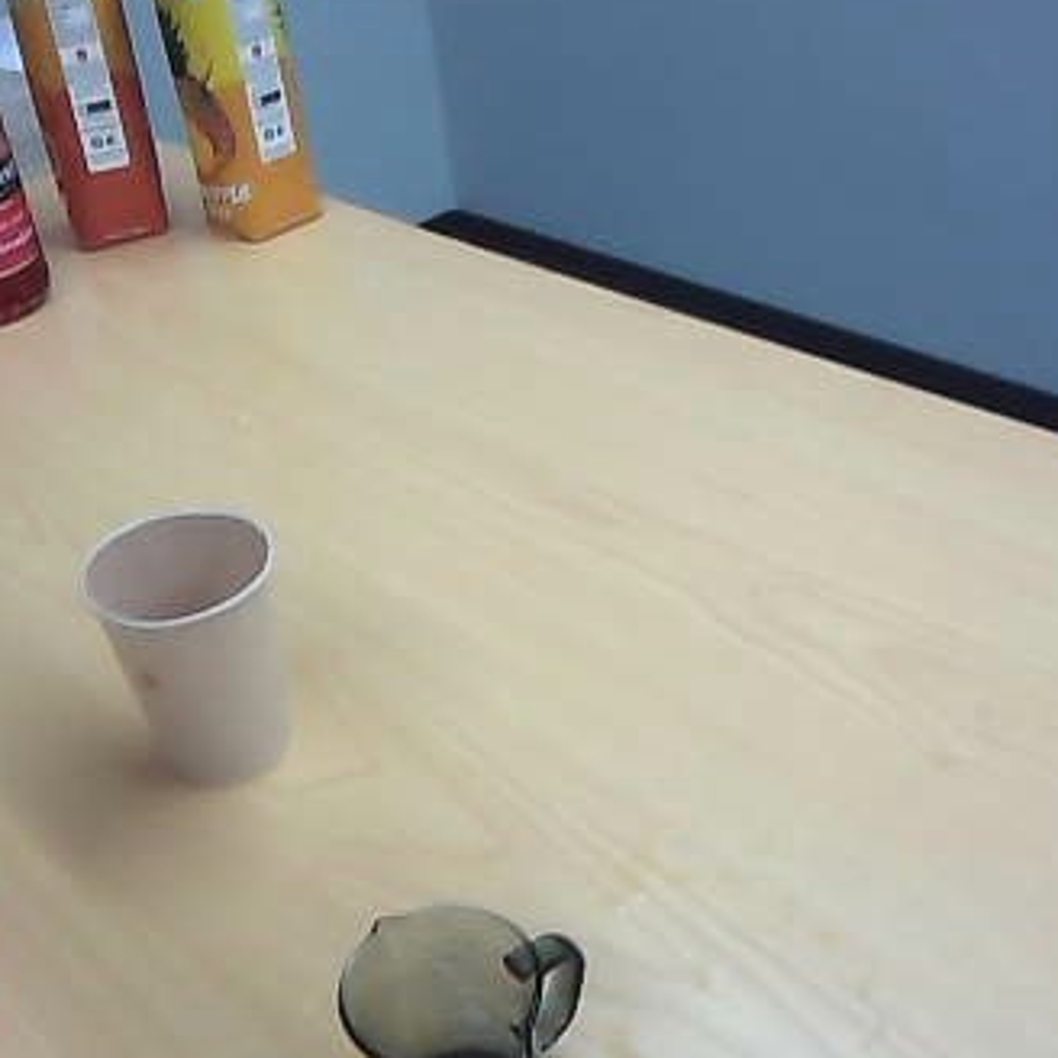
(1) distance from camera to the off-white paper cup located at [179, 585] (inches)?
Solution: 23.1 in
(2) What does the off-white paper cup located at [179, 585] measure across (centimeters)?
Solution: 6.0 cm
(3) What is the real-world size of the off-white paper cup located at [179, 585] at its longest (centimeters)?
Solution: 10.6 cm
